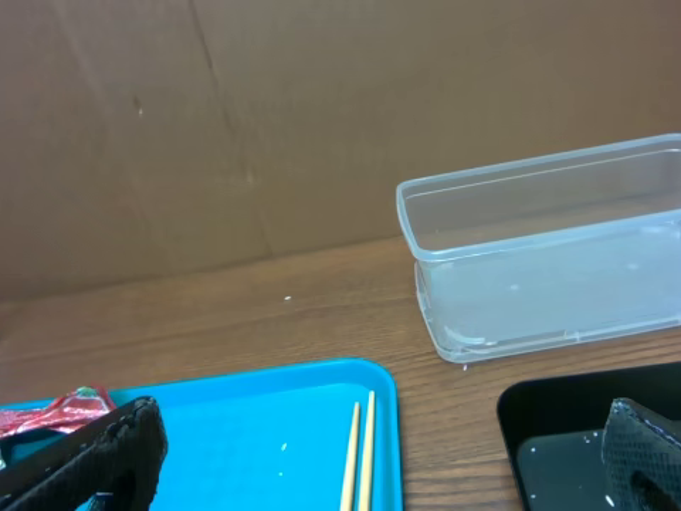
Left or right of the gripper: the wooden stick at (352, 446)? left
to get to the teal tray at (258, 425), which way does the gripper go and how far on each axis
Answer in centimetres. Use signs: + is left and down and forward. 9.7, 19.9, 19.8
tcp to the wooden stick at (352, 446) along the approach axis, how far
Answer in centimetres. 16.2
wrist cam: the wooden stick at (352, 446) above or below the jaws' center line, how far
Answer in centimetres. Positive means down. 18.3
